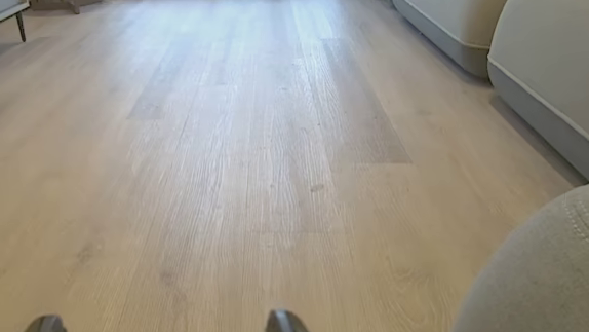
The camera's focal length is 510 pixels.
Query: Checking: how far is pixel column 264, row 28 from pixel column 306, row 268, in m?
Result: 1.938 metres.
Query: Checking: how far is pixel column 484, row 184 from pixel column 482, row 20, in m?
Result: 0.752 metres.
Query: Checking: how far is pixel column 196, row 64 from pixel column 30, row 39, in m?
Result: 1.107 metres.
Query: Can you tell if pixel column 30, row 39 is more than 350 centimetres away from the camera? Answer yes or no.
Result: No.
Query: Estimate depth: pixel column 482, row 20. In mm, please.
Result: 1764 millimetres.
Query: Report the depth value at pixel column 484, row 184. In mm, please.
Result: 1191 millimetres.
